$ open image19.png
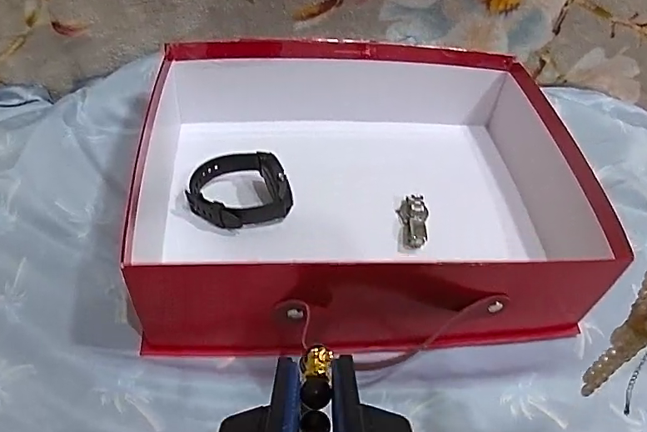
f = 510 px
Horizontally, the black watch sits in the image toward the left.
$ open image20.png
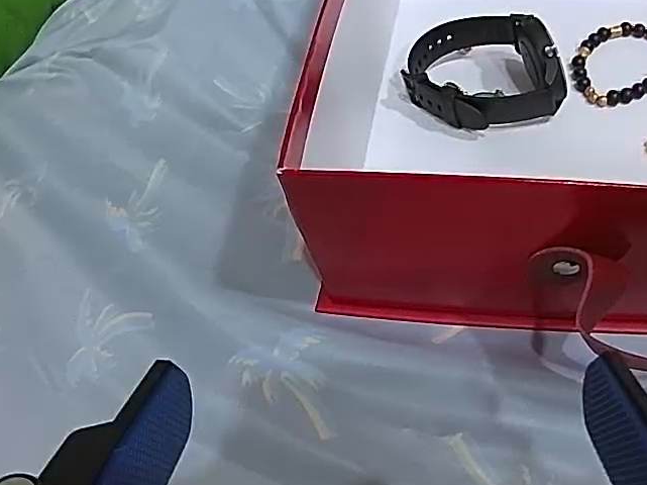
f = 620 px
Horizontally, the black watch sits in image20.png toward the right.
